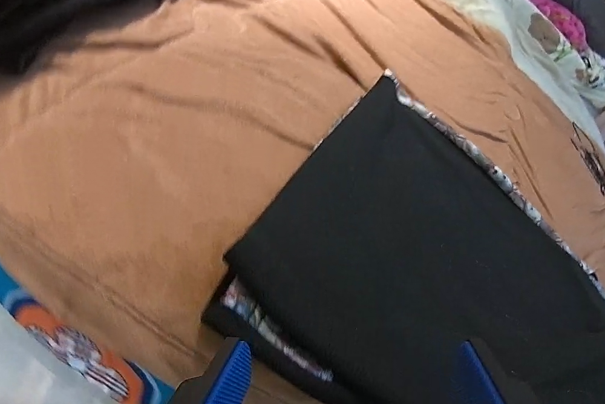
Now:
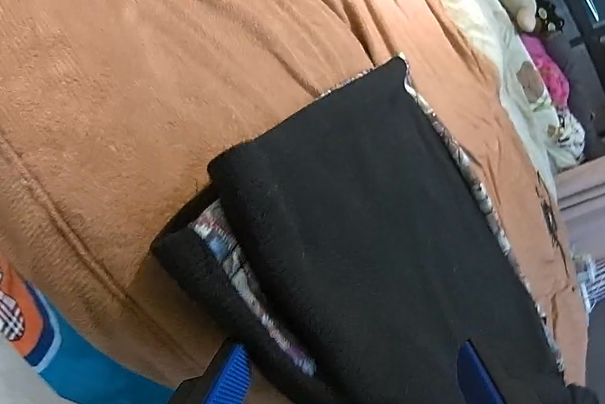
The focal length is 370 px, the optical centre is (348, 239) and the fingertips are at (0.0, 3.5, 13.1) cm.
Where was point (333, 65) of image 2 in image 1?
[322, 110]
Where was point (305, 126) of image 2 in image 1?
[303, 184]
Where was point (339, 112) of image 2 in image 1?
[335, 155]
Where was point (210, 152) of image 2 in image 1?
[228, 238]
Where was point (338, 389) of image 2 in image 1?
[357, 388]
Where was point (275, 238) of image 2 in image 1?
[279, 295]
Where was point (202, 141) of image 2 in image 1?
[221, 231]
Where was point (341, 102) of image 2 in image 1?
[336, 144]
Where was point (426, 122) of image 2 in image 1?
[427, 126]
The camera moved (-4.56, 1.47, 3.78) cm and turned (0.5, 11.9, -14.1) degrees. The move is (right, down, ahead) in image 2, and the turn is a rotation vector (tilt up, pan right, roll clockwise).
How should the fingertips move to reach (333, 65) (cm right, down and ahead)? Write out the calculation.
Match in image 1: (322, 110)
Lens distortion: large, but it mostly cancels out here
With the camera's turn undone = (322, 110) rotated by (-0.5, -11.9, 14.1) degrees = (277, 98)
Disparity in x = 277 - 333 = -56 px
Pixels from centre = 277 - 348 = -71 px
Depth = (focal length × move right - pixels from centre × move ahead) / disparity = (370 × (-4.56) - (-71) × 3.78) / (-56) = (-1687.2 - (-268.38)) / (-56) = -1418.82 / (-56) = 25.3 cm
Right of the camera ≈ -1.1 cm
Down from the camera ≈ -12.9 cm
Offset = (right, down, depth) - fingertips = (-1.1, -12.9, 25.3) - (0.0, 3.5, 13.1) = (-1.1, -16.4, 12.2) cm
Between the fingers? no
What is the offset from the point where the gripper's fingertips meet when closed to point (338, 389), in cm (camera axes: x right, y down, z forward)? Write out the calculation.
Match in image 1: (357, 388)
Lens distortion: small
With the camera's turn undone = (357, 388) rotated by (-0.5, -11.9, 14.1) degrees = (242, 384)
Disparity in x = 242 - 338 = -96 px
Pixels from centre = 242 - 348 = -106 px
Depth = (focal length × move right - pixels from centre × move ahead) / disparity = (370 × (-4.56) - (-106) × 3.78) / (-96) = (-1687.2 - (-400.68)) / (-96) = -1286.52 / (-96) = 13.4 cm
Right of the camera ≈ -0.4 cm
Down from the camera ≈ 5.7 cm
Offset = (right, down, depth) - fingertips = (-0.4, 5.7, 13.4) - (0.0, 3.5, 13.1) = (-0.4, 2.2, 0.3) cm
Between the fingers? no
